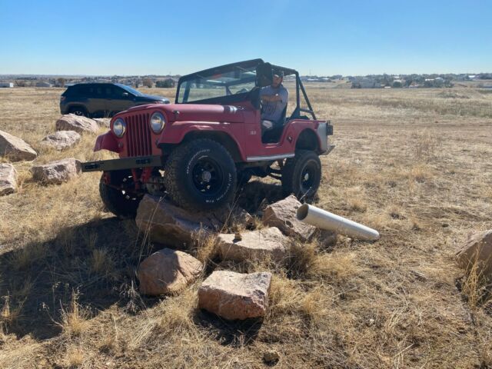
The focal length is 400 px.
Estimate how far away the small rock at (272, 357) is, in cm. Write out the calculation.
Endpoints: (262, 358), (280, 358)
Actual span ≈ 13.0 cm
Apparent span = 280 − 262 = 18 px
Depth = focal length × actual span / apparent span = 400 × 13.0 / 18 = 288.9 cm
